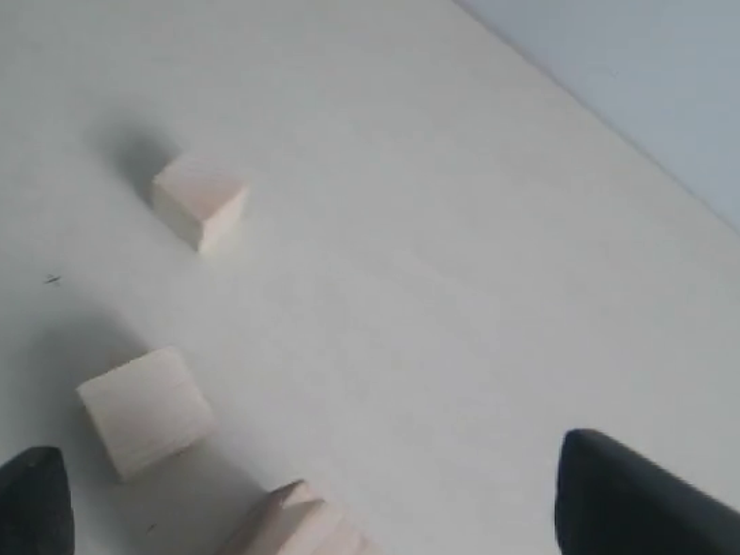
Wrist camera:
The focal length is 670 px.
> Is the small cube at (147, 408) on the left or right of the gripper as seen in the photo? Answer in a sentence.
I'm going with left.
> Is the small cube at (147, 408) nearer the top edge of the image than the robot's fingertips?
Yes.
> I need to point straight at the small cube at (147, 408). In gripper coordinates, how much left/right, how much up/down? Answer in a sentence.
Move 7.3 cm to the left and 8.6 cm down.
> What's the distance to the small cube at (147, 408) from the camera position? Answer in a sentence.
I'd estimate 32.0 cm.
